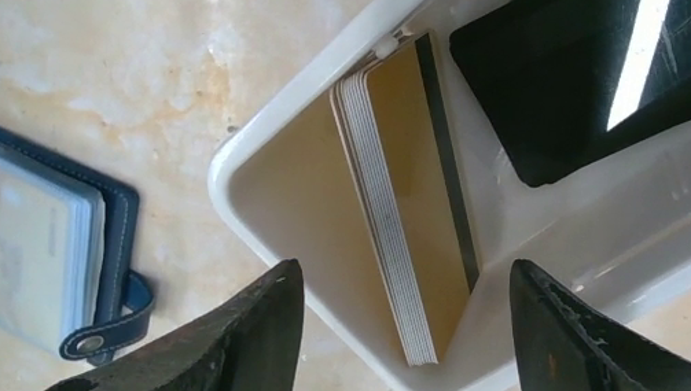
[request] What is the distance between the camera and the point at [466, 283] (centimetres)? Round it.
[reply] 19
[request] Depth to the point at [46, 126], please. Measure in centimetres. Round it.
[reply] 26
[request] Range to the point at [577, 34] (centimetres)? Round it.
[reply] 16
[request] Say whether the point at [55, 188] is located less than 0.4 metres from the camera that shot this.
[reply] Yes
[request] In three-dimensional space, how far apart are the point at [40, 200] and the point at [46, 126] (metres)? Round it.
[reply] 0.03
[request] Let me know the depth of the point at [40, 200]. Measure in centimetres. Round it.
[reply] 26
